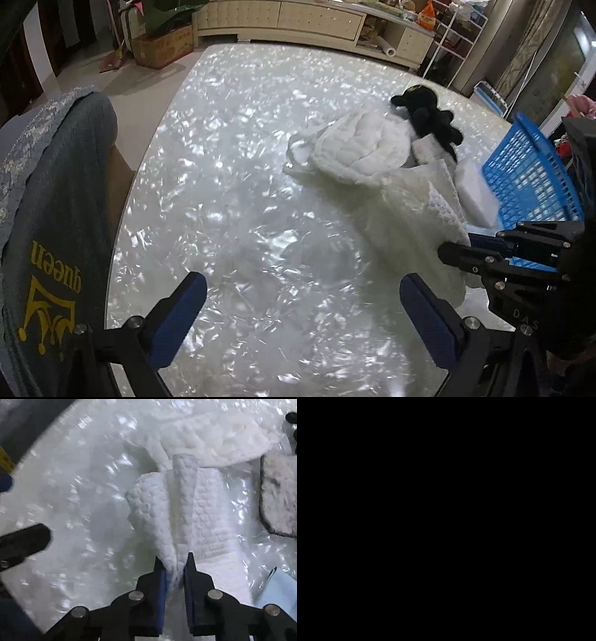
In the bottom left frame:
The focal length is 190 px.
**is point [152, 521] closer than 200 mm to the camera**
yes

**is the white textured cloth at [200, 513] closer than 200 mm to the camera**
yes

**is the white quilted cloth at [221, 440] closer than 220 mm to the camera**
yes

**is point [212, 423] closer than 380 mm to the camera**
yes

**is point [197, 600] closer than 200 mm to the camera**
yes

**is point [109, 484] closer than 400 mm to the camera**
yes

